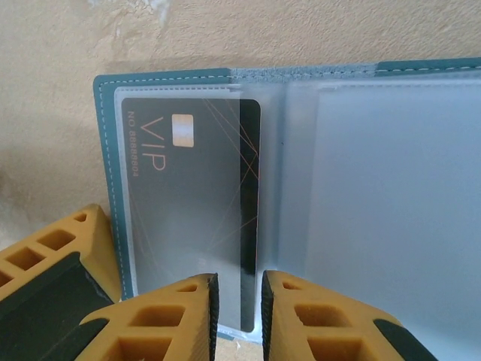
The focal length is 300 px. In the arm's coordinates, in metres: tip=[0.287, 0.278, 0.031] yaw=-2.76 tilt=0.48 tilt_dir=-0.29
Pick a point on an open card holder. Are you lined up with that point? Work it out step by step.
Open card holder: pixel (108, 165)
Spot straight below the gripper: (255, 267)
Gap right in the image ≈ -0.063 m
Gap up in the image ≈ 0.034 m
Image right, in the arm's axes = (cos(yaw), sin(yaw)) = (cos(-2.76), sin(-2.76)) = (-0.928, -0.372)
Image up, in the arm's axes = (-sin(yaw), cos(yaw)) = (0.372, -0.928)
Move = gap right × image right + gap up × image up = -0.063 × (-0.928, -0.372) + 0.034 × (0.372, -0.928) = (0.071, -0.008) m
Goal = tip + move = (0.287, 0.278) + (0.071, -0.008) = (0.358, 0.270) m
Length of the move = √(0.071² + (-0.008)²) = 0.071 m
Lined up (within 0.02 m)? 0.071 ≥ 0.02, so no
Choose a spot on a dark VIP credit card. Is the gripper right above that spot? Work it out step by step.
Dark VIP credit card: pixel (188, 195)
Spot straight below the gripper: (255, 267)
Gap right in the image ≈ -0.026 m
Gap up in the image ≈ 0.024 m
Image right, in the arm's axes = (cos(yaw), sin(yaw)) = (cos(-2.76), sin(-2.76)) = (-0.928, -0.372)
Image up, in the arm's axes = (-sin(yaw), cos(yaw)) = (0.372, -0.928)
Move = gap right × image right + gap up × image up = -0.026 × (-0.928, -0.372) + 0.024 × (0.372, -0.928) = (0.033, -0.013) m
Goal = tip + move = (0.287, 0.278) + (0.033, -0.013) = (0.320, 0.265) m
Length of the move = √(0.033² + (-0.013)²) = 0.035 m
Lined up (within 0.02 m)? 0.035 ≥ 0.02, so no
